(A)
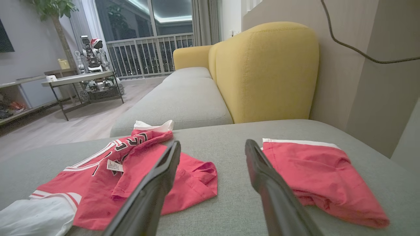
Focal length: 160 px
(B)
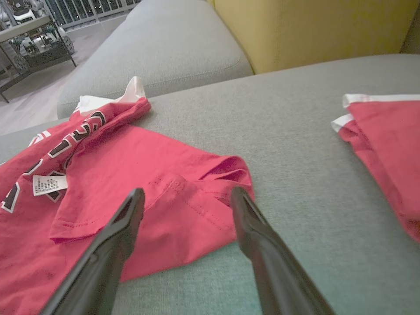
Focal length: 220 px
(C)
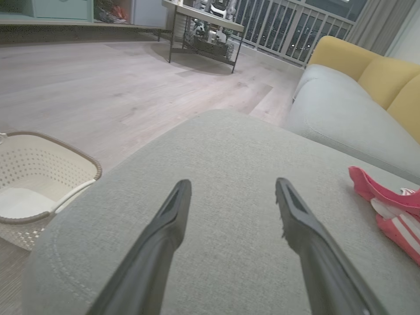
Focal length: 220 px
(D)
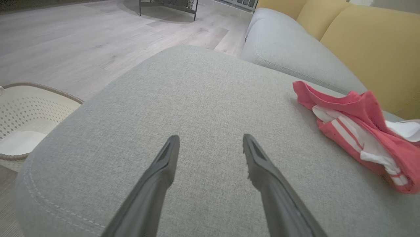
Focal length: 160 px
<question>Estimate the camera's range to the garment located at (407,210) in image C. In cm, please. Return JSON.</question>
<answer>{"value_cm": 25}</answer>
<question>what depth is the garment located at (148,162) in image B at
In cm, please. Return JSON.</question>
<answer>{"value_cm": 23}</answer>
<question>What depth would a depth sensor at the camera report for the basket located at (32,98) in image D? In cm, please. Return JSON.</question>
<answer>{"value_cm": 54}</answer>
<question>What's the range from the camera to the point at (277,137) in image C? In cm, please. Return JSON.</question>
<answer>{"value_cm": 45}</answer>
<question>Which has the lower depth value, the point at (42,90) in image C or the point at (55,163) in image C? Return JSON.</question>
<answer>{"value": "point at (55,163) in image C"}</answer>
